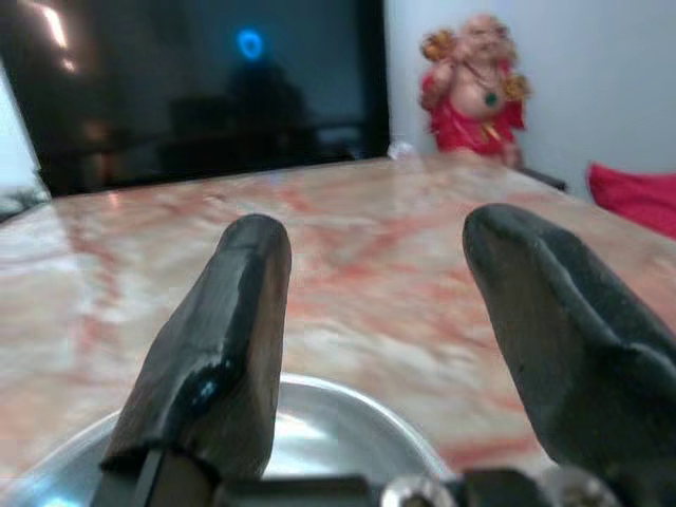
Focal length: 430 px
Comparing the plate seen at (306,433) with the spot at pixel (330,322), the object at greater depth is the spot at pixel (330,322).
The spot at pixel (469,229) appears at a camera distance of 0.100 m.
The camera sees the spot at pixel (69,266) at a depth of 0.482 m.
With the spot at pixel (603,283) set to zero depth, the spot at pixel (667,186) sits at 0.729 m.
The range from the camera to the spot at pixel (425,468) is 0.171 m.
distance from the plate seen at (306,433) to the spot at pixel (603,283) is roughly 0.168 m
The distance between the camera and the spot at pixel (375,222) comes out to 0.533 m.
